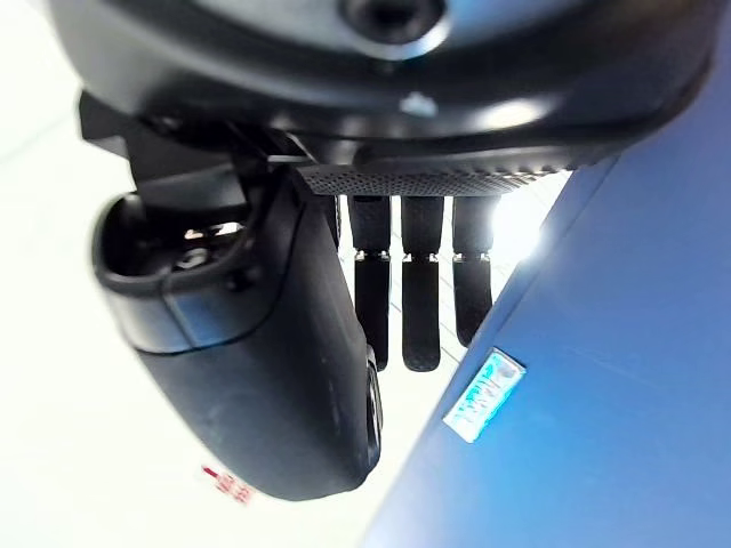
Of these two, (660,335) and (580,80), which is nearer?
(580,80)

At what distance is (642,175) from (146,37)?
0.082m

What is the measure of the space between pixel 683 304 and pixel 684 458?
0.033m

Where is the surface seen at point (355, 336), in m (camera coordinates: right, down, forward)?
(-0.003, 0.011, 0.065)

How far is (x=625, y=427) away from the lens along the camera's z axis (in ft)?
0.240

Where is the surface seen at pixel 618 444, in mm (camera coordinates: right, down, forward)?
(55, 36, 75)

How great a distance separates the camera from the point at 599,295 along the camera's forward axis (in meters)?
0.071

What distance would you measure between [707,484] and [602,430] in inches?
0.98

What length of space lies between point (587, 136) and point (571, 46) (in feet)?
0.044

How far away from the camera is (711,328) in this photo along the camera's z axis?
0.063m

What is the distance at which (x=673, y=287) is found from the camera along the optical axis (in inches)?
2.53

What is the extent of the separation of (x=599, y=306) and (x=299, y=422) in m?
0.064

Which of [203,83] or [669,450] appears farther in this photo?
[669,450]

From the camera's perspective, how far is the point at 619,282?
0.069m

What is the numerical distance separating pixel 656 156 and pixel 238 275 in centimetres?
7.7

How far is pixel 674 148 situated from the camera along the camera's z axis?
62 millimetres

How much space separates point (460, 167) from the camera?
62 millimetres

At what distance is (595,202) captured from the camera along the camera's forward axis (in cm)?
7.1

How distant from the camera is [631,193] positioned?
6.7cm

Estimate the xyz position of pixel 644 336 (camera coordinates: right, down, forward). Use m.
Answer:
(0.054, 0.011, 0.068)
